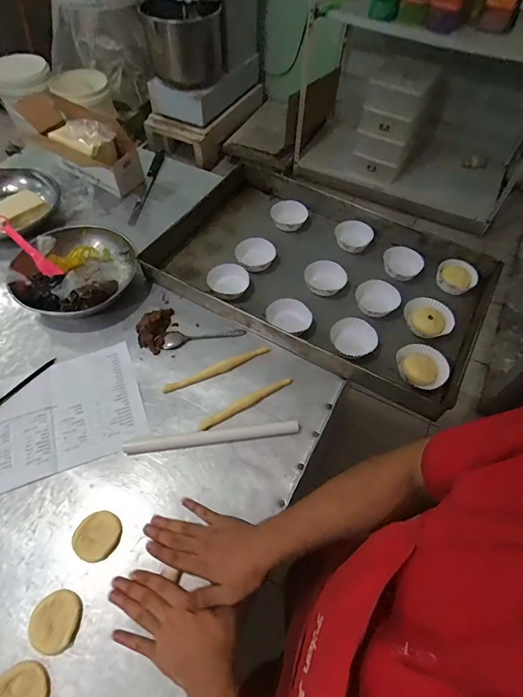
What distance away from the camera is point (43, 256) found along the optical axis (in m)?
0.81

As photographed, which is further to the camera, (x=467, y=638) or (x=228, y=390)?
(x=228, y=390)

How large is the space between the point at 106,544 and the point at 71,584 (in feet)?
0.20

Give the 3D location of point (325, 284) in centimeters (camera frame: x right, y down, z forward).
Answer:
(13.8, -13.8, 85.2)

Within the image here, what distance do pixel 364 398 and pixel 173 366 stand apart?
35.4 cm

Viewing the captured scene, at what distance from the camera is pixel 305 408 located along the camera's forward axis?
694 mm

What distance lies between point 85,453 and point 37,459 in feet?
0.25

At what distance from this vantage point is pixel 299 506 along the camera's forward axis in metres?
0.52

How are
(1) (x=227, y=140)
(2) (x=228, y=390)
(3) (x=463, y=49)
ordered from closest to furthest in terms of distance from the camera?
(2) (x=228, y=390), (3) (x=463, y=49), (1) (x=227, y=140)

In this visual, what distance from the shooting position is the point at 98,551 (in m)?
0.56

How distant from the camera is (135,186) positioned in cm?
97.2

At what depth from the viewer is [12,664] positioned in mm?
491

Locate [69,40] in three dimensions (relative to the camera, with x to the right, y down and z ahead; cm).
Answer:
(-102.1, -164.1, 209.9)

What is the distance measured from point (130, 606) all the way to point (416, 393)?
0.54m

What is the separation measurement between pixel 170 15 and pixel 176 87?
1.130ft

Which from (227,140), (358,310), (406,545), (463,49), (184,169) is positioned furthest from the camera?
(227,140)

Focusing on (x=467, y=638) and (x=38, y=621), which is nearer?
(x=467, y=638)

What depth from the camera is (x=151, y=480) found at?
621 millimetres

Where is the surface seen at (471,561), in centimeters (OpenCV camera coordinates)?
(13.9, 14.1, 26.0)

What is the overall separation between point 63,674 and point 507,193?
2369mm

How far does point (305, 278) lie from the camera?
848 mm

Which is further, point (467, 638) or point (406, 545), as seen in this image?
point (406, 545)

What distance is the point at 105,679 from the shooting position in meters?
0.49
